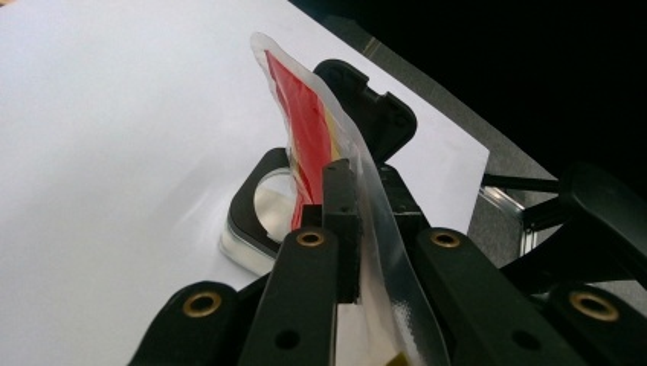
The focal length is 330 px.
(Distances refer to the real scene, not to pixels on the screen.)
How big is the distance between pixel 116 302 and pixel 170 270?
0.040 m

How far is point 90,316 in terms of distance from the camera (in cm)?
22.7

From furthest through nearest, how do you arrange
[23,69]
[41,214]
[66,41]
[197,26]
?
[197,26]
[66,41]
[23,69]
[41,214]

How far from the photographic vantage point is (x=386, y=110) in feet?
0.648

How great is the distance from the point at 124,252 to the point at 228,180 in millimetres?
100

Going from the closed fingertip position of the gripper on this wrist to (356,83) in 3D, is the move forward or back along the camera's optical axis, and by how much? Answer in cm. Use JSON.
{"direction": "forward", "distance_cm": 8.0}

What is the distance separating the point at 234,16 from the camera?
0.388 m

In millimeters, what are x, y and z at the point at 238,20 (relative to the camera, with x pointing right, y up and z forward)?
(-98, 191, 388)

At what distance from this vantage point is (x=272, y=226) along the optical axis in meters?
0.302

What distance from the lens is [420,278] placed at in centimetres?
7.4

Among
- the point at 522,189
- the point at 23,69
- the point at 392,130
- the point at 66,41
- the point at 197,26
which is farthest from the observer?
the point at 522,189

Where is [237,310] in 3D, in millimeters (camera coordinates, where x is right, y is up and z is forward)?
(-16, -24, 61)

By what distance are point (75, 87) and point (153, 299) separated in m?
0.198

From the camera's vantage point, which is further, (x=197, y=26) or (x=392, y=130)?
(x=197, y=26)

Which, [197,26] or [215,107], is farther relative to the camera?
[197,26]

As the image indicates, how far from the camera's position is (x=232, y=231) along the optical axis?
0.218 m

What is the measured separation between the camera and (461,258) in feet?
0.226

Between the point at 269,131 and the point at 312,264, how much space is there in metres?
0.286

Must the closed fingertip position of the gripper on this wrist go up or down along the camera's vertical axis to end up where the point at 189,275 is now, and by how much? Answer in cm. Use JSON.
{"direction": "down", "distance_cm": 6.7}

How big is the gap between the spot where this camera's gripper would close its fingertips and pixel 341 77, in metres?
0.105

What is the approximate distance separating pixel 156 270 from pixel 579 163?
0.450 metres

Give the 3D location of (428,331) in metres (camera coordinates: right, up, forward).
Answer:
(0.021, -0.030, 0.067)

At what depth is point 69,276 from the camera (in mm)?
232

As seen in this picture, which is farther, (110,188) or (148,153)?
(148,153)

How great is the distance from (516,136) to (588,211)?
3.069ft

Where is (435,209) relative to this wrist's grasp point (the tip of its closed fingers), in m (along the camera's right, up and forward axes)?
(0.120, -0.025, 0.267)

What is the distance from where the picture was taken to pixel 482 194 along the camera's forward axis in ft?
4.396
